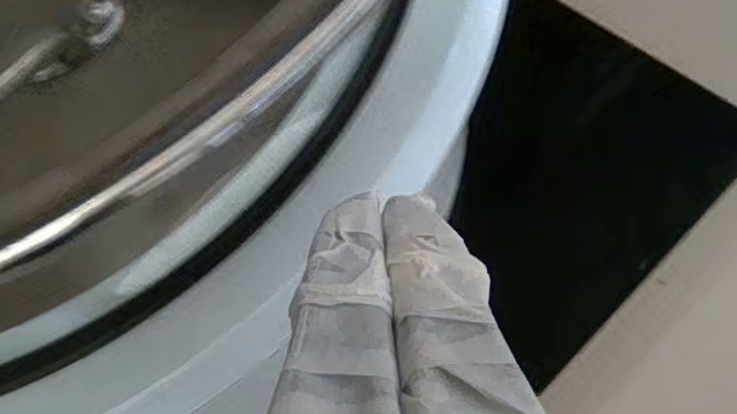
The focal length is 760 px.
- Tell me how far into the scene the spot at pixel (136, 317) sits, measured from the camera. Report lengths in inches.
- Estimated at 6.6 inches.
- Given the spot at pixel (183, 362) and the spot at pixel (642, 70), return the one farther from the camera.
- The spot at pixel (642, 70), by depth.
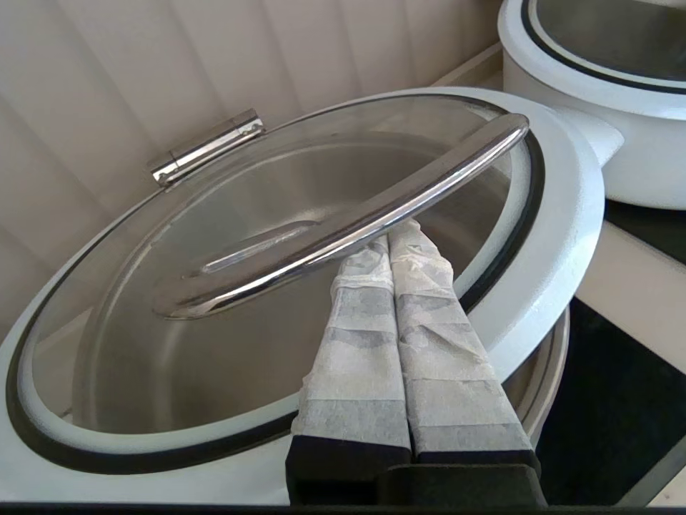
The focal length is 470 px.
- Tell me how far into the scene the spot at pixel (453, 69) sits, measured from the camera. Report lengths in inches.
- Estimated at 24.1 inches.
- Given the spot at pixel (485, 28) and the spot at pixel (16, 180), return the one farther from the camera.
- The spot at pixel (485, 28), by depth.
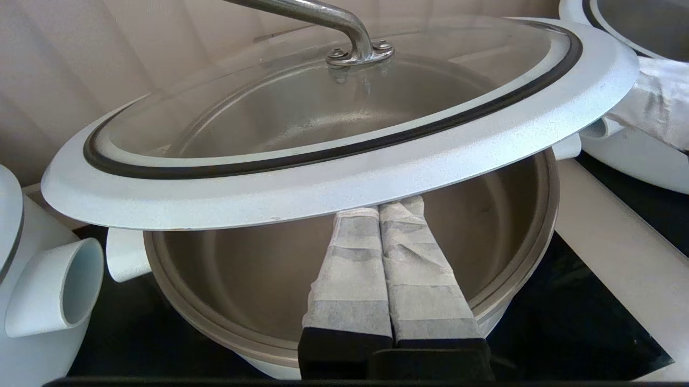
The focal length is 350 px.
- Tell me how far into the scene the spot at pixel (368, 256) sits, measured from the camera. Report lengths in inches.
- Estimated at 3.6 inches.
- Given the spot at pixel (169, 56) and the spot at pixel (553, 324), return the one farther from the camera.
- The spot at pixel (169, 56), by depth.
